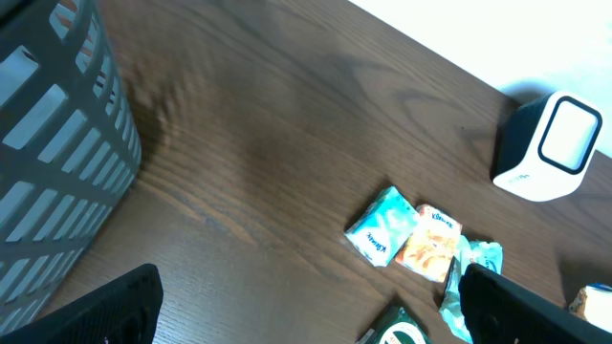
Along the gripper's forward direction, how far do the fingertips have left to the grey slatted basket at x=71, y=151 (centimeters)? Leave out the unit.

8.2

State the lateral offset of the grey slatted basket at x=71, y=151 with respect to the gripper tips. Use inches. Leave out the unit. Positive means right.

-5.0

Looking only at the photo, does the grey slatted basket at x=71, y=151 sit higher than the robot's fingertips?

yes

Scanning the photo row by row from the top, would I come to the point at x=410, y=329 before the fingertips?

no

